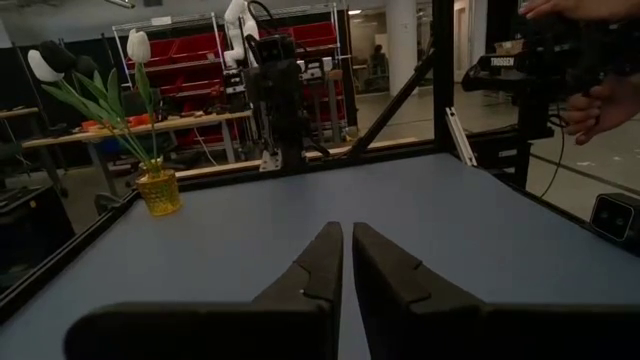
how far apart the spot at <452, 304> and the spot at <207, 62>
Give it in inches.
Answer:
approx 159.7 in
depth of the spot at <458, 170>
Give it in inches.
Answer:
25.5 in.
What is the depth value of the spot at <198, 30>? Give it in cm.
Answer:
Somewhere near 400.1 cm.
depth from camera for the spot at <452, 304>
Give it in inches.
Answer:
I'd say 2.2 in.
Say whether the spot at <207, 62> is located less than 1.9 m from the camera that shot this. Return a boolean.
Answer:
false
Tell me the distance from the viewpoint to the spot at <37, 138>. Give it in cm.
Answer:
Estimated at 280.0 cm.
